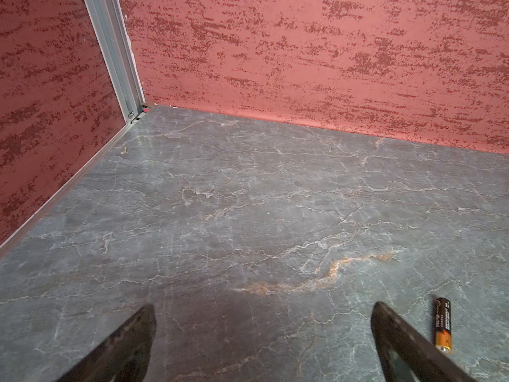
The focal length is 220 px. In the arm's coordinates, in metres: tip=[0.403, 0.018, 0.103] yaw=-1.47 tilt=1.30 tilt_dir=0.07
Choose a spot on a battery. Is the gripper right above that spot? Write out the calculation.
Battery: at (442, 304)
Going straight down, the gripper lands at: (249, 369)
Gap right in the image: about 0.172 m
Gap up in the image: about 0.043 m
Image right, in the arm's axes = (cos(yaw), sin(yaw)) = (cos(-1.47), sin(-1.47)) = (0.101, -0.995)
Image up, in the arm's axes = (-sin(yaw), cos(yaw)) = (0.995, 0.101)
Move = gap right * image right + gap up * image up = 0.172 * (0.101, -0.995) + 0.043 * (0.995, 0.101) = (0.060, -0.167) m
Target = tip + move = (0.403, 0.018) + (0.060, -0.167) = (0.463, -0.149) m
Distance to move = sqrt(0.060^2 + (-0.167)^2) = 0.177 m
Lined up (within 0.02 m)? 0.177 >= 0.02, so no
